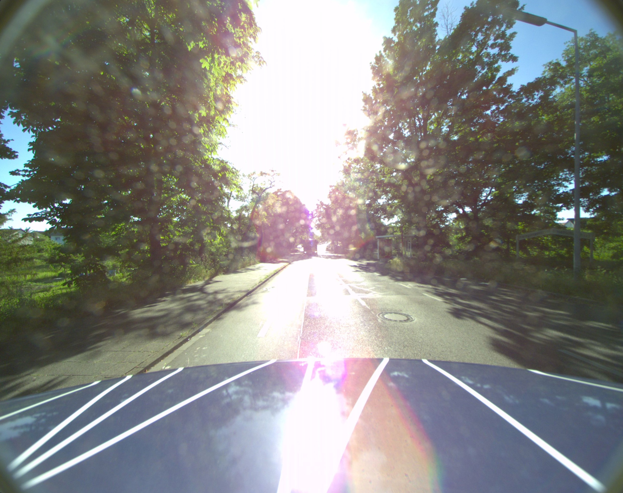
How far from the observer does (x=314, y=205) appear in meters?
48.6

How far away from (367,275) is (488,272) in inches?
216

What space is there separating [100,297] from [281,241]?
36451 mm

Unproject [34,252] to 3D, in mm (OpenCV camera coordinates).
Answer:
(-11753, 147, 9228)

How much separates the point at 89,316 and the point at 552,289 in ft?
41.3

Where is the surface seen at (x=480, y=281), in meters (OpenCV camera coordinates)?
(6.98, 1.36, 9.11)

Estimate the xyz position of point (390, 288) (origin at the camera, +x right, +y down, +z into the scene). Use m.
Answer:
(3.04, 1.57, 8.61)

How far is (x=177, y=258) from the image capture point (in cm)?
986

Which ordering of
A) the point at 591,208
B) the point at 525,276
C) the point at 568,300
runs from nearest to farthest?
the point at 568,300 → the point at 525,276 → the point at 591,208

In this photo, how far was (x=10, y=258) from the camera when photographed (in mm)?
8520

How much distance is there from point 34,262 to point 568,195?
23816mm

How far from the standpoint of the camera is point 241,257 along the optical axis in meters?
19.7

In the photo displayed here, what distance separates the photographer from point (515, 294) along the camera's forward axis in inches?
284

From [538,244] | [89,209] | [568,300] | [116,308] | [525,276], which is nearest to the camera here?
[116,308]

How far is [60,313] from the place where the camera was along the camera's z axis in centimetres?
468

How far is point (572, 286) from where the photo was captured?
624cm

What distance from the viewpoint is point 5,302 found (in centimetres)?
417

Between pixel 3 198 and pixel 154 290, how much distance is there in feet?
12.5

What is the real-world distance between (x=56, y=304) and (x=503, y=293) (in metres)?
12.7

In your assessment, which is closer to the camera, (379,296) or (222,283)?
(379,296)

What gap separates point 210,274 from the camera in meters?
11.3

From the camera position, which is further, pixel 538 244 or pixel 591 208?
pixel 538 244

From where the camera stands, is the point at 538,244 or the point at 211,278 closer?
the point at 211,278
